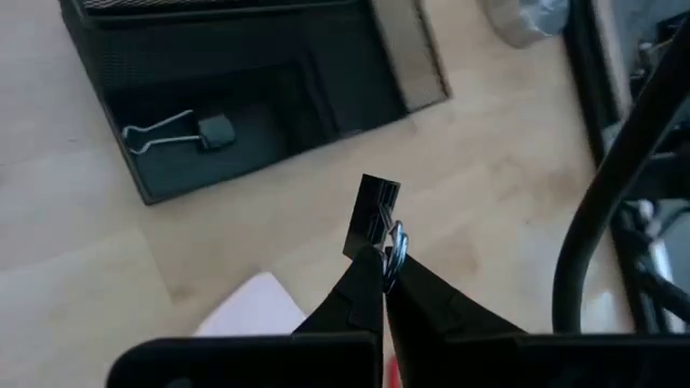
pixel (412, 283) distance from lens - 7.9 centimetres
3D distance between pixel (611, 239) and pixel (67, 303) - 61.4 centimetres
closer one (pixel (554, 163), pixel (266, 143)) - pixel (266, 143)
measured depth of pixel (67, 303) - 16.6 centimetres
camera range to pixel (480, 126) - 35.1 centimetres
